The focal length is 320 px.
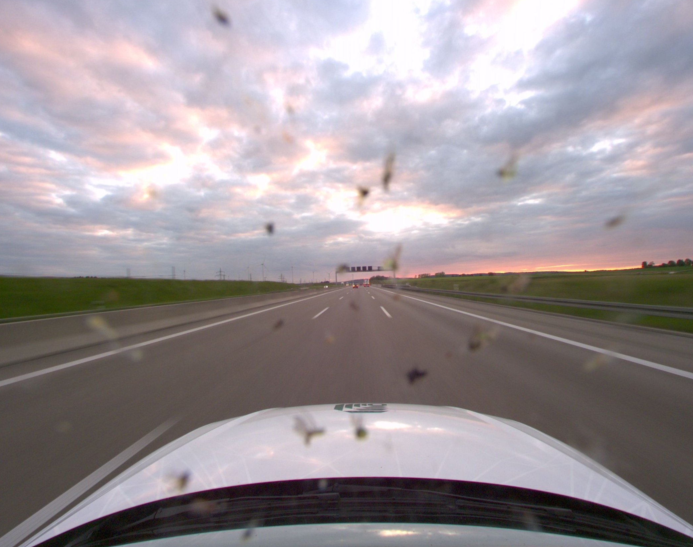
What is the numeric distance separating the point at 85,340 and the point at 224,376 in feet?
17.7

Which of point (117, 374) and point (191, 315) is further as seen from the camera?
point (191, 315)

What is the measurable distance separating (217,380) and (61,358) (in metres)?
4.40

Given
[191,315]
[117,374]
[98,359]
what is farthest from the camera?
[191,315]

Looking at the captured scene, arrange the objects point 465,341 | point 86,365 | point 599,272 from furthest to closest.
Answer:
point 599,272, point 465,341, point 86,365

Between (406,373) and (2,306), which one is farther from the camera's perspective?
(2,306)

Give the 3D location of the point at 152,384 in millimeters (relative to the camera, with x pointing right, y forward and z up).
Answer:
(-2949, 4981, -1683)

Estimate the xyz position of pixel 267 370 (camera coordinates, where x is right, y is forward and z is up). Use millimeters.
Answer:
(-1386, 5699, -1699)

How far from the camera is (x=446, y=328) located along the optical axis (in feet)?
33.9

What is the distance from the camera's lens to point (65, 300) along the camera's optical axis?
32.7m

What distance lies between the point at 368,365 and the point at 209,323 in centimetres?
928

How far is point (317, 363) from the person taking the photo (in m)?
6.12

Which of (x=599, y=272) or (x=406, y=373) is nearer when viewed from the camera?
(x=406, y=373)

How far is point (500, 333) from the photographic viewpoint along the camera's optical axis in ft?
30.3

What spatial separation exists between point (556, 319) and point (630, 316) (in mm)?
2194

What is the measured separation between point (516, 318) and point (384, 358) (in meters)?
8.79

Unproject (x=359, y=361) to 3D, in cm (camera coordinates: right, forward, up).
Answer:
(26, 615, -168)

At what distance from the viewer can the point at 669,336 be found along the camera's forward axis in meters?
8.24

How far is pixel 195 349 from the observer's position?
780 centimetres

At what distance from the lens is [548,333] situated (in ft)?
29.7

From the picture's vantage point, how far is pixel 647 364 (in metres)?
5.49

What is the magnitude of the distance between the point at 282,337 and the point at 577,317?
452 inches

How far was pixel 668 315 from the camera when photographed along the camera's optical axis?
875cm
